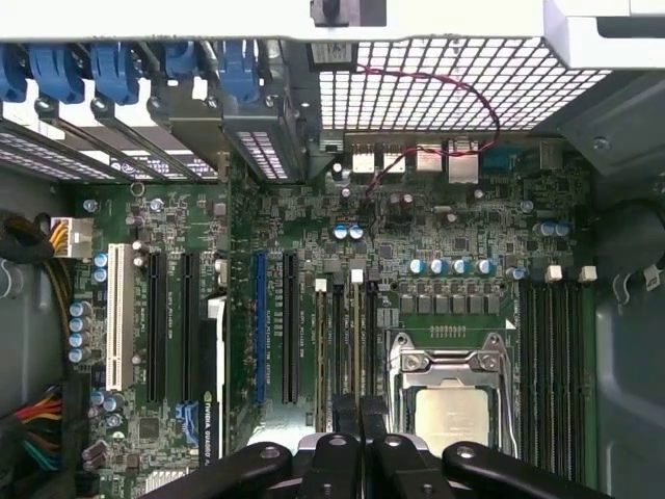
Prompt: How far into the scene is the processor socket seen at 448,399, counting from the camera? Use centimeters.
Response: 24.3 cm

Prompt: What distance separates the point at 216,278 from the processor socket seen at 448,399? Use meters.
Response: 0.157 m

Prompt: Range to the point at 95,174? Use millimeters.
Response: 231 mm

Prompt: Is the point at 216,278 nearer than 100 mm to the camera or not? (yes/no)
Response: no

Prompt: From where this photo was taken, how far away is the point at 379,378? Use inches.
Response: 9.8 in

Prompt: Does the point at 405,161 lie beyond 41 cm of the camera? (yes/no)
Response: no

